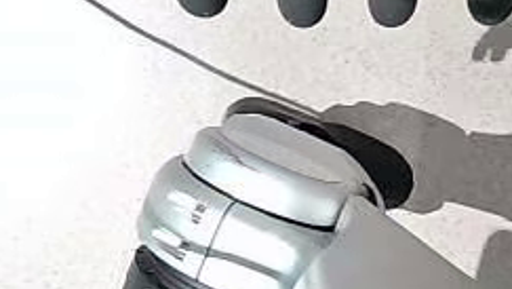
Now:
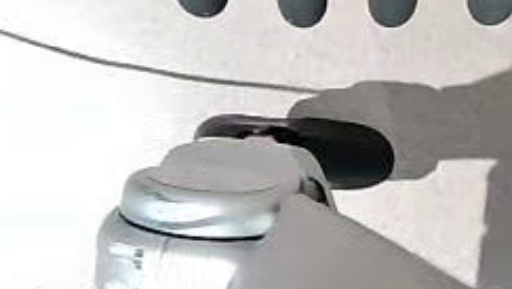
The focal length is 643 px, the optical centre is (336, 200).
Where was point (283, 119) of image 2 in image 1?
[313, 117]
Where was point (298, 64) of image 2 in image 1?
[342, 69]
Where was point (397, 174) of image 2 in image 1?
[408, 201]
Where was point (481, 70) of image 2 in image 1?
out of view
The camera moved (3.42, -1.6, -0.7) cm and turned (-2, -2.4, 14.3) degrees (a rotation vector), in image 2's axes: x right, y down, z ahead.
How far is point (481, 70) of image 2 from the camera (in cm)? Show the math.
In image 1: out of view, so can't triangulate
Depth by eye ≈ 64.5 cm
